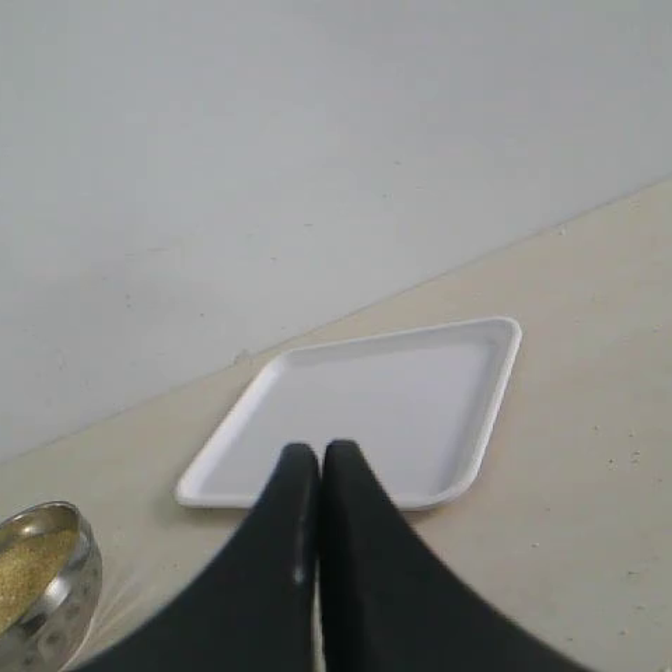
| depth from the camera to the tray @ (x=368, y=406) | 542 millimetres. |
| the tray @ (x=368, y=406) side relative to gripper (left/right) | Right. |
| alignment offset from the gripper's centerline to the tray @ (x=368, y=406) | Right: 41 millimetres, then down: 191 millimetres. |
